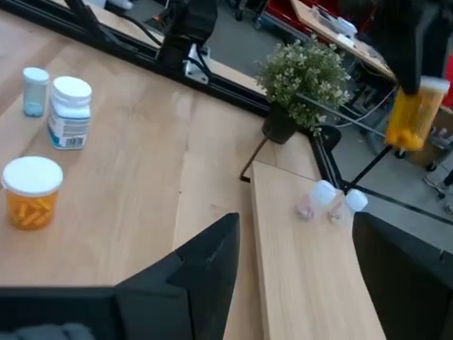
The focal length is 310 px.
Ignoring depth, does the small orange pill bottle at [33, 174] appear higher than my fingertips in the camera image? yes
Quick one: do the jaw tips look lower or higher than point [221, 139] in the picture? lower
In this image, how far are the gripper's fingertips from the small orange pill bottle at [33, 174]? about 28.3 cm
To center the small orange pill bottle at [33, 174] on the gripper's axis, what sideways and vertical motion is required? left by 22.6 cm, then down by 4.5 cm
